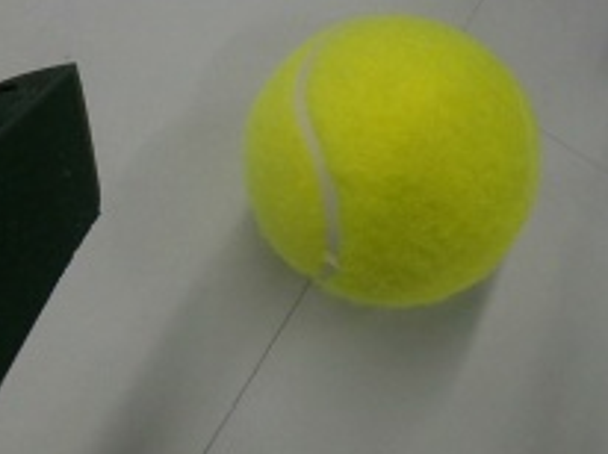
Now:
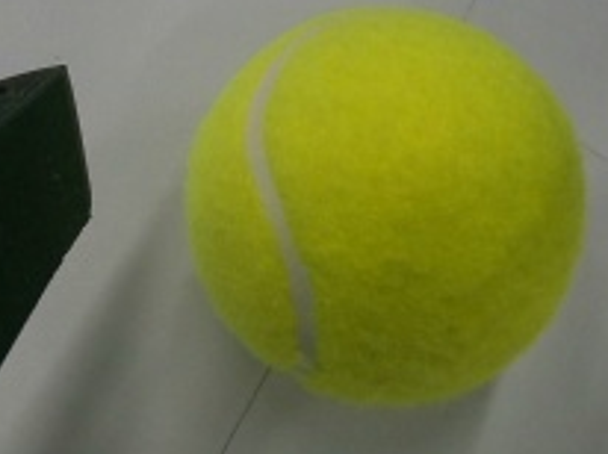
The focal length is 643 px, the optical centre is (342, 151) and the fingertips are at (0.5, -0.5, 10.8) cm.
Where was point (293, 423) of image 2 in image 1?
[319, 336]
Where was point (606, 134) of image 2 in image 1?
[575, 130]
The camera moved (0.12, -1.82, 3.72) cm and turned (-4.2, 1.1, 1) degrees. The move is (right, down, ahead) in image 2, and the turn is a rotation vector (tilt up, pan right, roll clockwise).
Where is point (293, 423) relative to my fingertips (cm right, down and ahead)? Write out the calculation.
Same point in image 1: (319, 336)
Lens distortion: small
Corrected for the turn = (319, 336) rotated by (4.2, -1.1, -1) degrees = (310, 287)
Shift in y = 287 − 423 = -136 px
Pixels from centre = 287 − 151 = 136 px
Depth = (focal length × move down − pixels from centre × move ahead) ÷ shift = (643 × (-1.82) − 136 × 3.72) ÷ (-136) = (-1170.26 − 505.92) ÷ (-136) = -1676.18 ÷ (-136) = 12.3 cm
Right of the camera = (x − centre x) × depth ÷ focal length = (293 − 342) × 12.3 ÷ 643 = -0.9 cm
Down from the camera = (y − centre y) × depth ÷ focal length = (423 − 151) × 12.3 ÷ 643 = 5.2 cm
From the fingertips = (right, down, depth) − fingertips = (-0.9, 5.2, 12.3) − (0.5, -0.5, 10.8) = (-1.4, 5.7, 1.5) cm
Between the fingers? no
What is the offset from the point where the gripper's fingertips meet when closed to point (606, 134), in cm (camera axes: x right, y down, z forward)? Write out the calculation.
Same point in image 1: (575, 130)
Lens distortion: small
Corrected for the turn = (575, 130) rotated by (4.2, -1.1, -1) degrees = (562, 79)
Shift in y = 79 − 134 = -55 px
Pixels from centre = 79 − 151 = -72 px
Depth = (focal length × move down − pixels from centre × move ahead) ÷ shift = (643 × (-1.82) − (-72) × 3.72) ÷ (-55) = (-1170.26 − (-267.84)) ÷ (-55) = -902.42 ÷ (-55) = 16.4 cm
Right of the camera = (x − centre x) × depth ÷ focal length = (606 − 342) × 16.4 ÷ 643 = 6.7 cm
Down from the camera = (y − centre y) × depth ÷ focal length = (134 − 151) × 16.4 ÷ 643 = -0.4 cm
From the fingertips = (right, down, depth) − fingertips = (6.7, -0.4, 16.4) − (0.5, -0.5, 10.8) = (6.2, 0.1, 5.6) cm
Between the fingers? no
